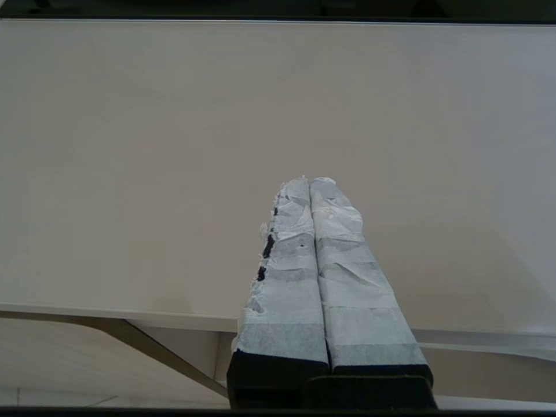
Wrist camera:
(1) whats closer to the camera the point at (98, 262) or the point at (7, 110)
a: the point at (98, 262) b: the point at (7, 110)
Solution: a: the point at (98, 262)
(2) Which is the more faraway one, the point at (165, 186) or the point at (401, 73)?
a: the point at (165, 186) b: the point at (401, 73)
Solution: b: the point at (401, 73)
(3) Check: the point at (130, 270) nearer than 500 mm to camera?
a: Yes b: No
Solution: a: Yes
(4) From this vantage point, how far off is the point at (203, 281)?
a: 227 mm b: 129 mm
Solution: a: 227 mm
